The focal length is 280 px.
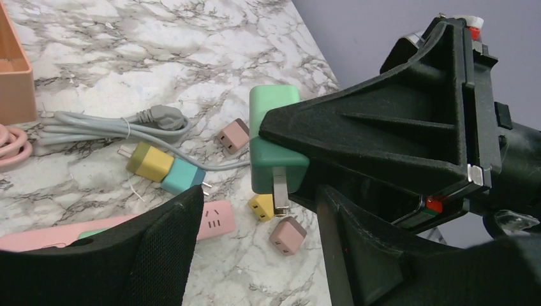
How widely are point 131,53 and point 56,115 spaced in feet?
0.566

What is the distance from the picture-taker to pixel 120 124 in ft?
1.072

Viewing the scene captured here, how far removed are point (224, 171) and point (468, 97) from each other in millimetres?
341

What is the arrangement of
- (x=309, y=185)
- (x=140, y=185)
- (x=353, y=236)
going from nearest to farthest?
1. (x=353, y=236)
2. (x=309, y=185)
3. (x=140, y=185)

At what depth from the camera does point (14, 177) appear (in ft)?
0.912

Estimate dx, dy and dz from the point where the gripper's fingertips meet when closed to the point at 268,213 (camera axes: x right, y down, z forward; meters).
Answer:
(0.000, 0.066, 0.260)

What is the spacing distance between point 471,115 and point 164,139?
34.1cm

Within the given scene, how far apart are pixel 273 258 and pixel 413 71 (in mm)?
347

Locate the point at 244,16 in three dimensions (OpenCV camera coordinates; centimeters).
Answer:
(-6.4, -31.4, 61.6)

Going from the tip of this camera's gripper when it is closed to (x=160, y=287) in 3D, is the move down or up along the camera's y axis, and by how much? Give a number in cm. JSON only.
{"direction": "down", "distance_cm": 2.5}

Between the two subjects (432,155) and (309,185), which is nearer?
(432,155)

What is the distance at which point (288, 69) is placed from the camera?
0.629m

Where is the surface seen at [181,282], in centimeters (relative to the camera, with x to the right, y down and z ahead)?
(-3.7, 5.1, 11.2)

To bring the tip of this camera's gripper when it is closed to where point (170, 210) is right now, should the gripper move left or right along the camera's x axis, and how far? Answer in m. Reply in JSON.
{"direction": "left", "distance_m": 0.031}

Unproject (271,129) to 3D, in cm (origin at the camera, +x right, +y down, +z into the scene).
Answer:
(-0.1, -1.1, 11.7)

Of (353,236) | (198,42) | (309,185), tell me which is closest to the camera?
(353,236)

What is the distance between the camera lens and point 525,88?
52.2 cm

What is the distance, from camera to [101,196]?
31.6cm

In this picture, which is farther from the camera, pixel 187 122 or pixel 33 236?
pixel 187 122

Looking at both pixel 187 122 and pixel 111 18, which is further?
pixel 111 18

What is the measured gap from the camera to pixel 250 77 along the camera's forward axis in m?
0.545

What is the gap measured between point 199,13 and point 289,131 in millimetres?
517

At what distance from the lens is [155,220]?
92mm

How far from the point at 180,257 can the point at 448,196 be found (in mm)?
118

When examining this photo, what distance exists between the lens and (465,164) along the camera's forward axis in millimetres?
102

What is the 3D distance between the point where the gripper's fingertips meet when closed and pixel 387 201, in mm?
74

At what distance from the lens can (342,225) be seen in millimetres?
98
